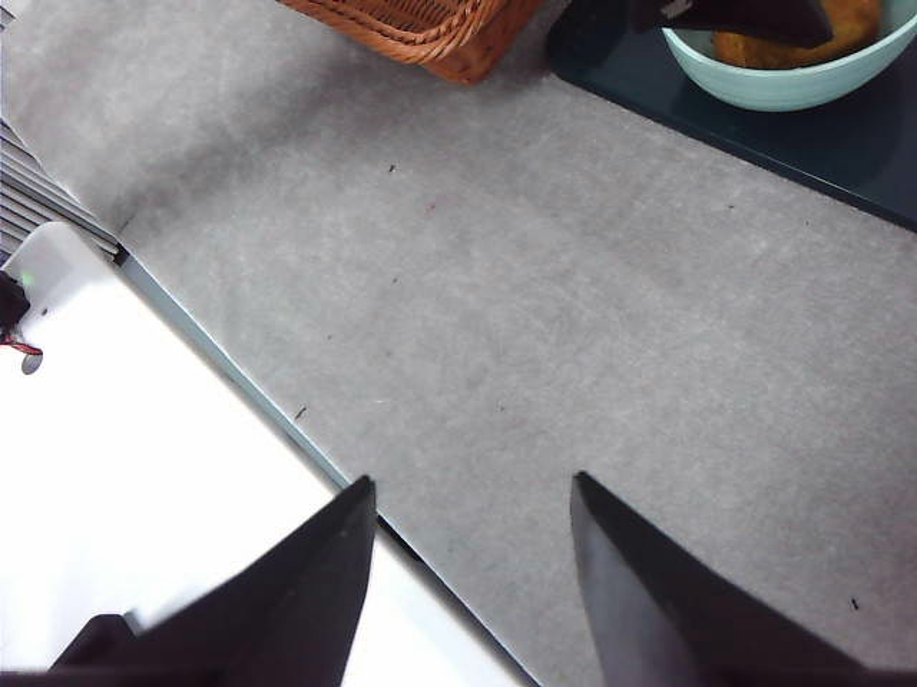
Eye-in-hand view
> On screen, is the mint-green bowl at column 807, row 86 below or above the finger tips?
Above
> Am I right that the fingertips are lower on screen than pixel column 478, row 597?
No
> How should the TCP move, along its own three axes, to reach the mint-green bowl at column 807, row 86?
Right: 14.0 cm, up: 7.4 cm and forward: 18.6 cm
